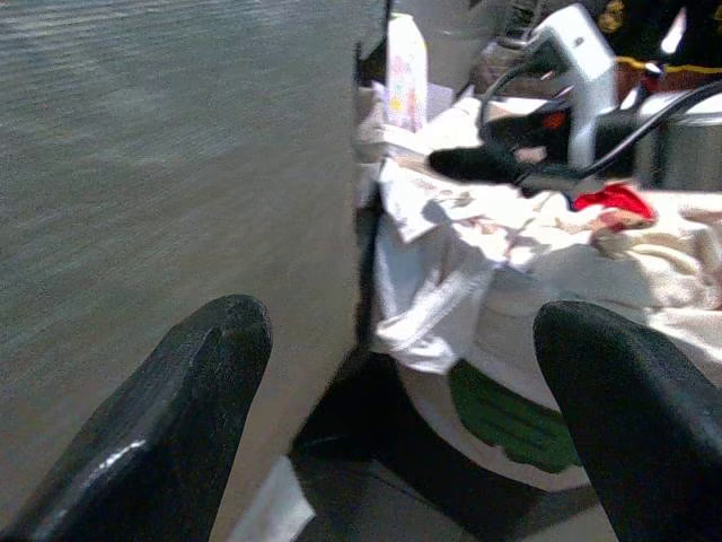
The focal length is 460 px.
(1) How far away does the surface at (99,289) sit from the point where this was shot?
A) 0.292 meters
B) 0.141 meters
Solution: B
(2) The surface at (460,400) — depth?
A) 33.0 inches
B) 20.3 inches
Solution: B
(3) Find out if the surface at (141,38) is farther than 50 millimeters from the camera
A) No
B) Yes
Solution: B
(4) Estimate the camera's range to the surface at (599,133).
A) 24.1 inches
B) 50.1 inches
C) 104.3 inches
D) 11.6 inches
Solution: D
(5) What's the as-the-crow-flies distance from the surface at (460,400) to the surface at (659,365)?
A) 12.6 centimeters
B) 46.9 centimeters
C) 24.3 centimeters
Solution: B
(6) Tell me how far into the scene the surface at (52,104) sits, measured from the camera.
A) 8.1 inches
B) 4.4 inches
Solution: B
